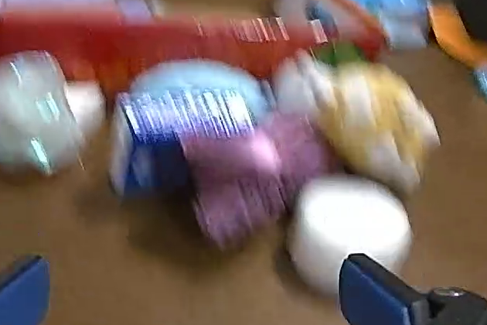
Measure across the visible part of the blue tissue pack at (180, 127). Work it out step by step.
Actual size ≈ 5.6 cm
Edge pixels: (177, 90), (185, 188)
Size in pixels = sqrt((185 - 177)^2 + (188 - 90)^2) = 98 px
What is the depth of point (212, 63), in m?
0.417
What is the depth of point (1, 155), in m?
0.323
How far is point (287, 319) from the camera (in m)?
0.262
